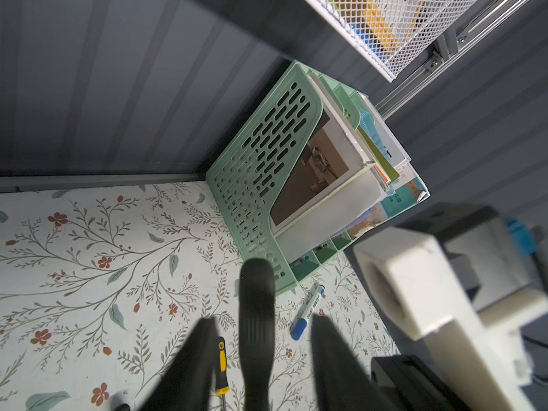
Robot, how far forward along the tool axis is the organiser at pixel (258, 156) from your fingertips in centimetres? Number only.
33.2
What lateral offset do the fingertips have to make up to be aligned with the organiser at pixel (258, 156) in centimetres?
left 0.2
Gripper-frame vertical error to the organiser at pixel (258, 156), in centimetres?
down 5.9
